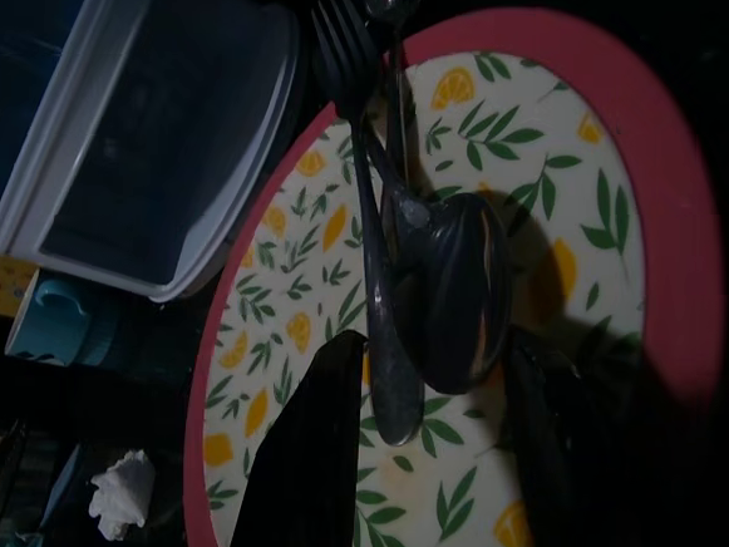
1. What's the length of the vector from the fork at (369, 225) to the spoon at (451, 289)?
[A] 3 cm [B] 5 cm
[B]
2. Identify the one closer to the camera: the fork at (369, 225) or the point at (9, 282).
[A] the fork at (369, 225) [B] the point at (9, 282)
[A]
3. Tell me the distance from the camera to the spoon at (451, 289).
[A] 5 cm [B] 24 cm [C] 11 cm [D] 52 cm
[C]
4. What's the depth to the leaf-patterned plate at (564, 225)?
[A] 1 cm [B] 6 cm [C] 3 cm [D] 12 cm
[D]
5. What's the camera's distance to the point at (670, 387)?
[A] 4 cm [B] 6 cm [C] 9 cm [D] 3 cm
[C]
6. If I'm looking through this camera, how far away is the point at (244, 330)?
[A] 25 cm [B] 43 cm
[A]
